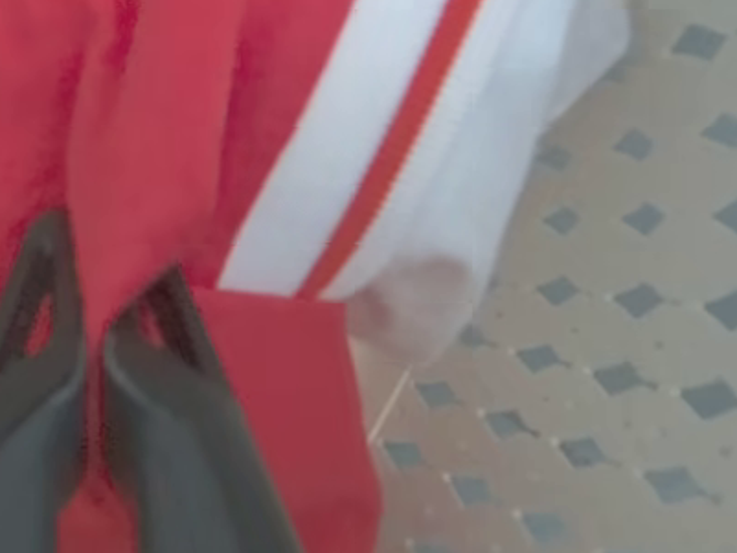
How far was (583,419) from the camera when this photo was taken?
135 mm

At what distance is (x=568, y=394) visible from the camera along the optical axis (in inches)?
5.44

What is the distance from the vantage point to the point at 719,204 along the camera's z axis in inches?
4.92

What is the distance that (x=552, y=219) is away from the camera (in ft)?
0.480

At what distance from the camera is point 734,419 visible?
0.119 m

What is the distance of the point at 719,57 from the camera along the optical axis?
4.78 inches

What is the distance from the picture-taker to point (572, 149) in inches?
5.63

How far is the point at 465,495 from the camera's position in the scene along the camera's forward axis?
14.5 centimetres

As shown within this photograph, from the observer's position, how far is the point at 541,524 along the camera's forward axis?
135 millimetres
